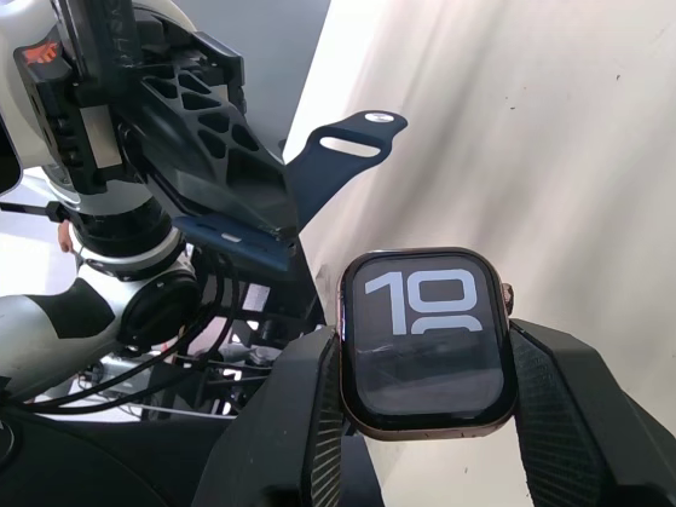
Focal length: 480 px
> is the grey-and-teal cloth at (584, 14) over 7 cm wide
no grey-and-teal cloth in view
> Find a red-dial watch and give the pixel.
not in the image
